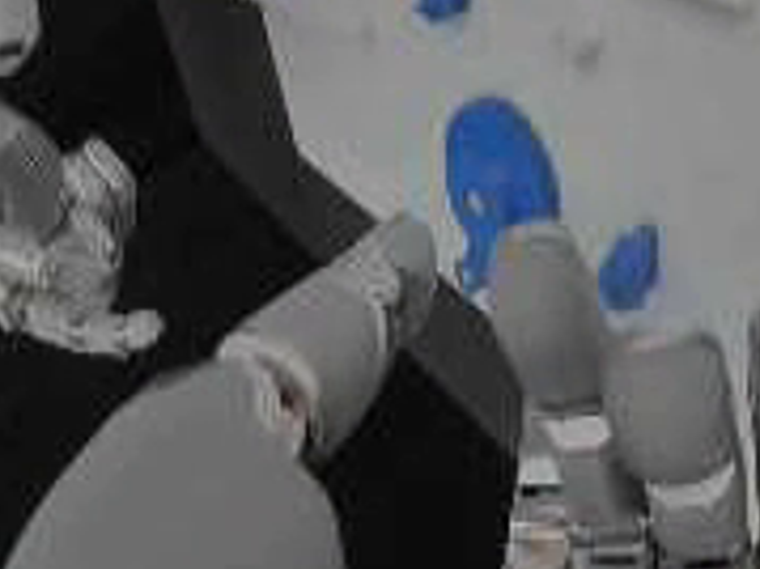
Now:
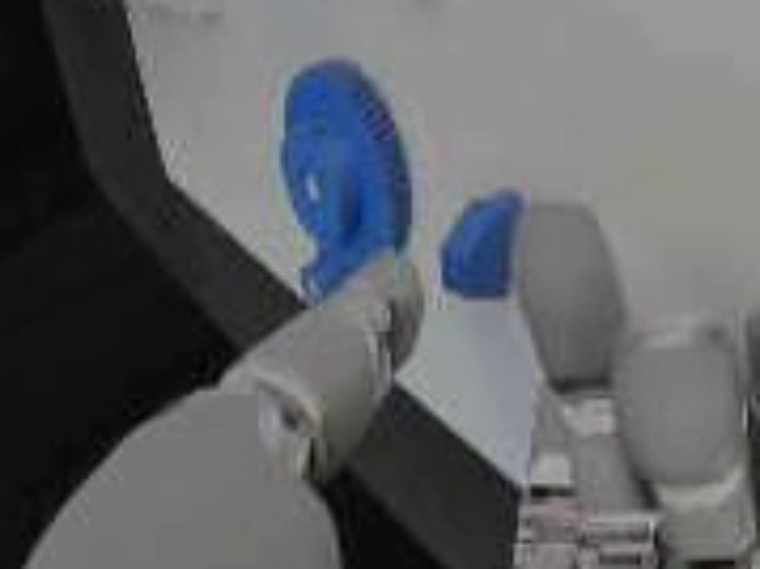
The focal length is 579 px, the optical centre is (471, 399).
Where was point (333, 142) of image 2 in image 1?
[496, 167]
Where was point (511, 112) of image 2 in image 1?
[655, 170]
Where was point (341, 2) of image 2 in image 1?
[505, 56]
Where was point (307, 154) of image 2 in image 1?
[471, 174]
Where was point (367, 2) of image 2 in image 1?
[529, 60]
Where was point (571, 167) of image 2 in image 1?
[701, 219]
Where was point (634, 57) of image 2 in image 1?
[756, 151]
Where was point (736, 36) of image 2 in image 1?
out of view
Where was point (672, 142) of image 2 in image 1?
out of view
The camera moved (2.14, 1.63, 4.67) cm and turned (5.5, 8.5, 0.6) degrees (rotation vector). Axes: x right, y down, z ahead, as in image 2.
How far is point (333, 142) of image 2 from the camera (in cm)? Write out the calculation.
In image 1: (496, 167)
Lens distortion: too large to triangulate
Depth ≈ 17.6 cm
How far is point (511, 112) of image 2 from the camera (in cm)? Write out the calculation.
In image 1: (655, 170)
Lens distortion: too large to triangulate
Depth ≈ 14.0 cm
